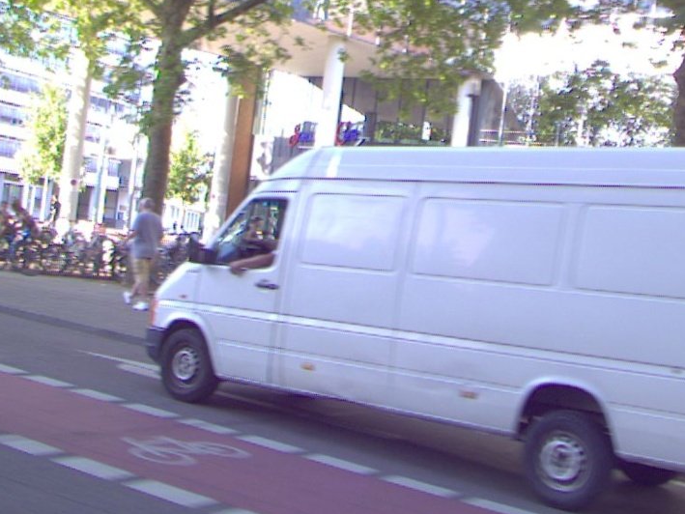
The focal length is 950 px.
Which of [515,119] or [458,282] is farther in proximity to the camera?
[515,119]

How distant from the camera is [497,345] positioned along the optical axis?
7047 mm

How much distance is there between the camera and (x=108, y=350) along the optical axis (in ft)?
40.6

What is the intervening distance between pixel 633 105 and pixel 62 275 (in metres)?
12.6

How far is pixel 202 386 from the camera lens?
9090mm

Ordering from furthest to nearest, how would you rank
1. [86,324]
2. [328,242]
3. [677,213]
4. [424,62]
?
[424,62], [86,324], [328,242], [677,213]

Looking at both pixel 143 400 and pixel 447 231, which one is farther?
pixel 143 400

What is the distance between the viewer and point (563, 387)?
666 cm

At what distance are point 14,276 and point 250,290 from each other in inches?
498

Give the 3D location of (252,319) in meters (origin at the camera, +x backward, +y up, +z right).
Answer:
(-8.71, -0.54, -0.79)

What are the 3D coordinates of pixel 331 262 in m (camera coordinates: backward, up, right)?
(-8.21, -0.04, -0.07)

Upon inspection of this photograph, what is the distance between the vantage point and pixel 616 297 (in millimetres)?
6527

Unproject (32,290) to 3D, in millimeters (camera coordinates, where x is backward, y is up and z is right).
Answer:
(-17304, -560, -5367)

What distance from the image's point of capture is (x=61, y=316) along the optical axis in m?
14.6

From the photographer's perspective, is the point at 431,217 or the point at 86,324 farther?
the point at 86,324

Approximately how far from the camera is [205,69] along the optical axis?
18.8m

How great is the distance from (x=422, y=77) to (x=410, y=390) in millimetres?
13668

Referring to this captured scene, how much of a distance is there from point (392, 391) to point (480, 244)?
137 centimetres

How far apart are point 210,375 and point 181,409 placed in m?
0.41

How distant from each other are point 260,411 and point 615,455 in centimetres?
386

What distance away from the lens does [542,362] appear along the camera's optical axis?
22.4 ft

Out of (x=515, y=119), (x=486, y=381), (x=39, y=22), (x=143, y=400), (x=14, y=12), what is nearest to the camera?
(x=486, y=381)

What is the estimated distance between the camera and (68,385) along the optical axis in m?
9.35
